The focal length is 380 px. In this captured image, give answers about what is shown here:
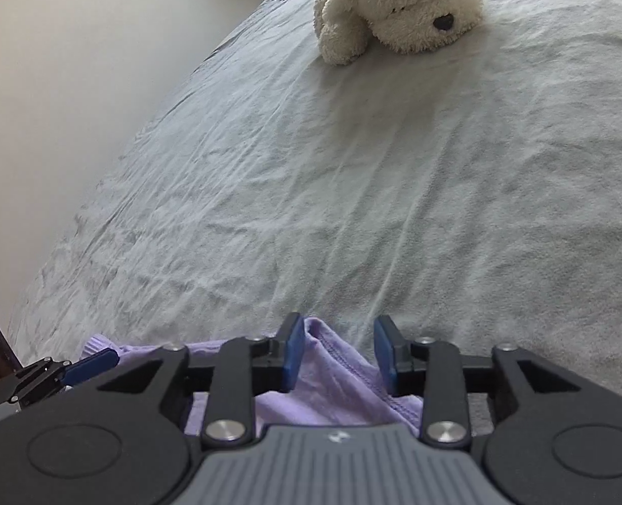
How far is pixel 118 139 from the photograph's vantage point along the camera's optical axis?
1.49 meters

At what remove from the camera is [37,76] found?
1.16m

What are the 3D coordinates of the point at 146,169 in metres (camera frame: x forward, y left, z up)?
(0.665, 0.319, 0.155)

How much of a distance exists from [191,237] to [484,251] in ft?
0.90

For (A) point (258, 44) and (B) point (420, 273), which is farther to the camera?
(A) point (258, 44)

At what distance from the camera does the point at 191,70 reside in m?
1.71

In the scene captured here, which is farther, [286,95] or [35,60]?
[35,60]

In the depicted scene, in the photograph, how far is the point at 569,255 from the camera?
0.449 ft

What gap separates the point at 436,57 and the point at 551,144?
0.559 ft

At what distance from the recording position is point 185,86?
1.02 meters

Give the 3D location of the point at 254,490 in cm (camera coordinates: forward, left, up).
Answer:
(4.7, 0.9, -3.5)

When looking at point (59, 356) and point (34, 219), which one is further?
point (34, 219)

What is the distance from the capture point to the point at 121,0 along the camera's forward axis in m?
1.37

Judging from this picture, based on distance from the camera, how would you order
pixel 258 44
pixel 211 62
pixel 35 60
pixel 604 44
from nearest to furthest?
pixel 604 44 < pixel 258 44 < pixel 211 62 < pixel 35 60

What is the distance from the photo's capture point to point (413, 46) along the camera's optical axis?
0.31 meters

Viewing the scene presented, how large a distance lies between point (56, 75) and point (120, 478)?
1783 mm

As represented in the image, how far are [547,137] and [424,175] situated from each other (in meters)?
0.08

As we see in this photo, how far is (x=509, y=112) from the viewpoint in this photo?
0.20 m

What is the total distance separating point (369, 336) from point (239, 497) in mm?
140

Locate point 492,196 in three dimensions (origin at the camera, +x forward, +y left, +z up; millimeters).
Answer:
(180, -95, 29)

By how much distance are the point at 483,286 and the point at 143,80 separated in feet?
5.99

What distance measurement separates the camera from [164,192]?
0.50 meters

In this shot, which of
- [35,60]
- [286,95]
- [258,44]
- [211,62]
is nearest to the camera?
[286,95]
